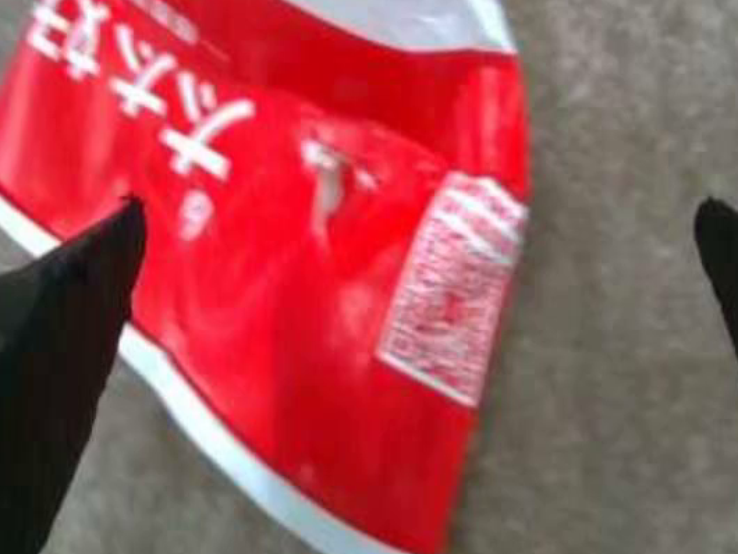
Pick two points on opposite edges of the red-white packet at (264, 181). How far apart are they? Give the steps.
Physical size ~ 14.3 cm
Edge pixels: (16, 49), (501, 308)
Size in the image = sqrt((501 - 16)**2 + (308 - 49)**2) = 550 px
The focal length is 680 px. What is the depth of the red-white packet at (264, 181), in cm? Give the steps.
Depth = focal length * physical size / size in the image = 680 * 14.3 / 550 = 17.7 cm
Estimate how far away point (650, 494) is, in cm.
15.6
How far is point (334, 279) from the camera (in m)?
0.155
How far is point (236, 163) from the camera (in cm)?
17.4
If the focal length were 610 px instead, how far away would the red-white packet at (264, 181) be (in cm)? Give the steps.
Depth = focal length * physical size / size in the image = 610 * 14.3 / 550 = 15.9 cm
